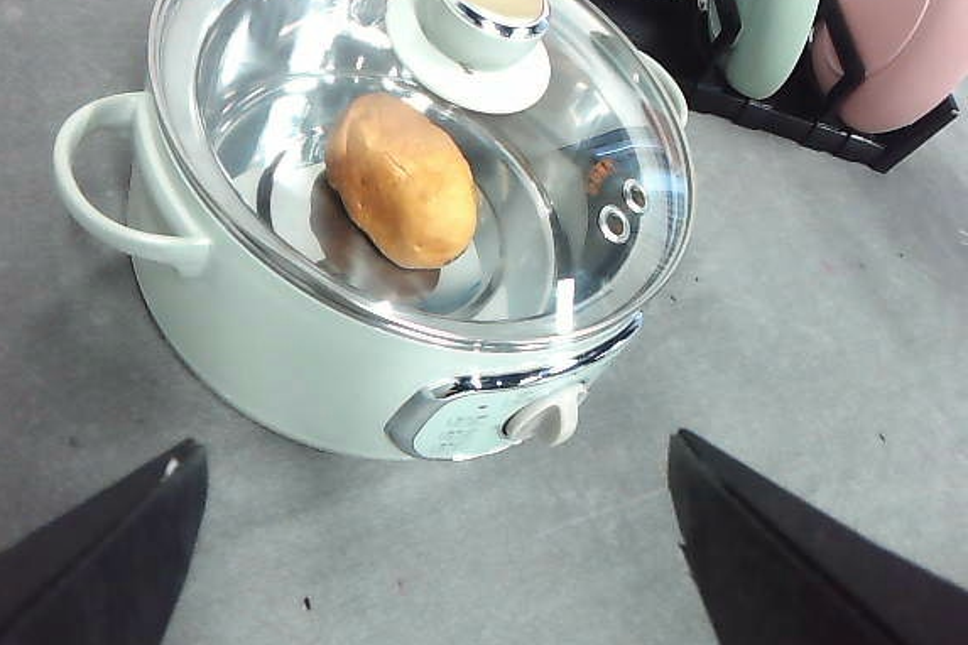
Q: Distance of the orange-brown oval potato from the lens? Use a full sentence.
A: From the viewpoint of this photo, the orange-brown oval potato is 35 centimetres away.
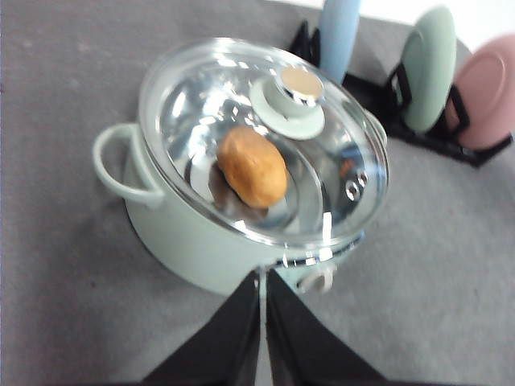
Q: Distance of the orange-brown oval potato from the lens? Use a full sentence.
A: From the viewpoint of this photo, the orange-brown oval potato is 36 centimetres away.
